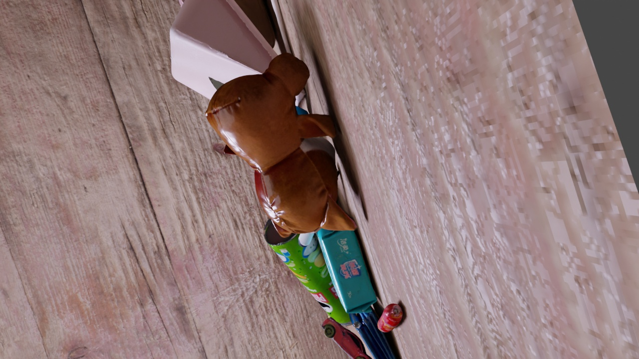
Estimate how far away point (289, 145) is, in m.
0.438
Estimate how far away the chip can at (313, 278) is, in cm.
73.1
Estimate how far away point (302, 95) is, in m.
0.585
